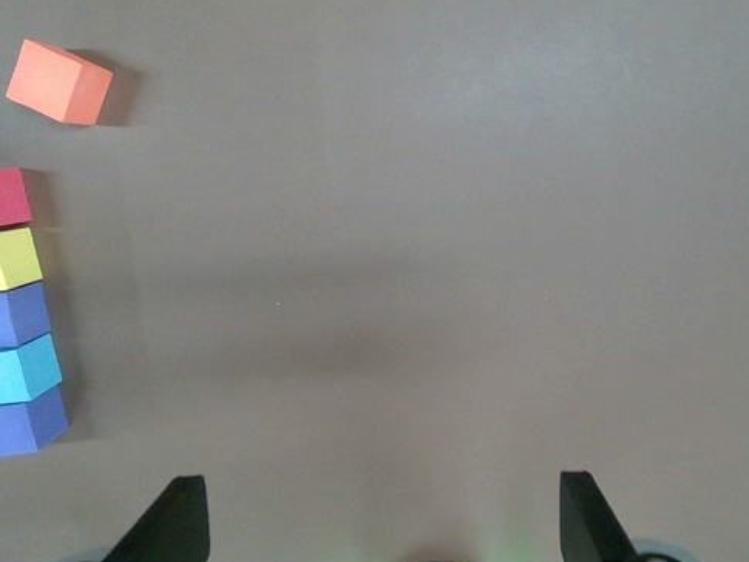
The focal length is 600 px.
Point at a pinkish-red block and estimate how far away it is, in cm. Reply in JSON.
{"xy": [54, 82], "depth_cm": 58.4}
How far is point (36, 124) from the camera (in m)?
0.654
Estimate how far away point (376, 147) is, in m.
0.652
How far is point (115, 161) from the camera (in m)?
0.660
